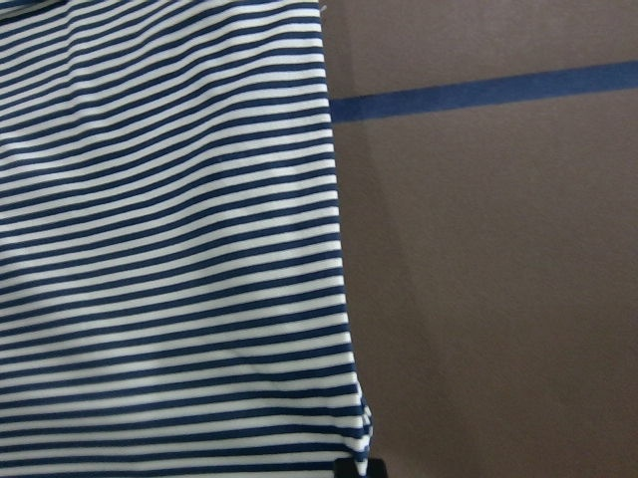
- the spot at (262, 366) range from camera: 16.8 cm
- the spot at (237, 277) range from camera: 17.7 cm
- the spot at (435, 92) range from camera: 18.4 cm
- the spot at (184, 106) range from camera: 20.2 cm
